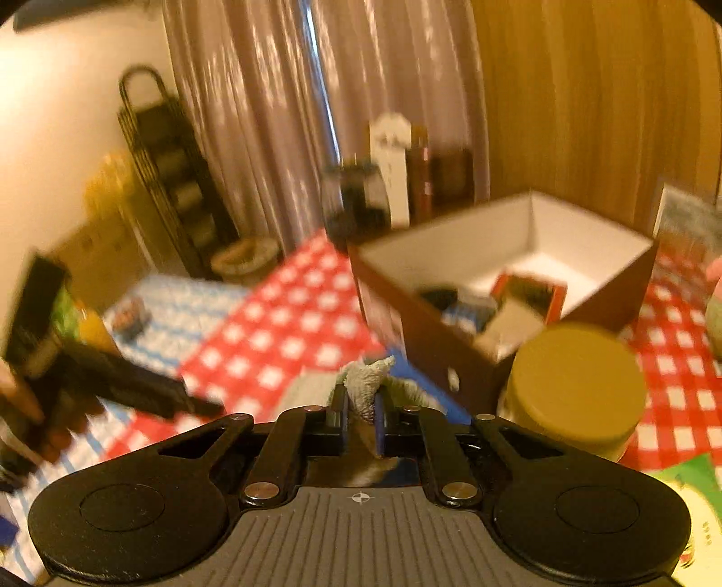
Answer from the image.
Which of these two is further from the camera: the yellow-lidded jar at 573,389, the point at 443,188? the point at 443,188
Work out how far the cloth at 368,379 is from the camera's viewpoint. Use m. 0.125 meters
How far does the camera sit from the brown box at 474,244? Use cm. 47.4 centimeters
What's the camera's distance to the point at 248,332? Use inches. 18.7 inches
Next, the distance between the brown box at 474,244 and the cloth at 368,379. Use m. 0.406 meters
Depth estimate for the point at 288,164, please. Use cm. 167.0 centimeters
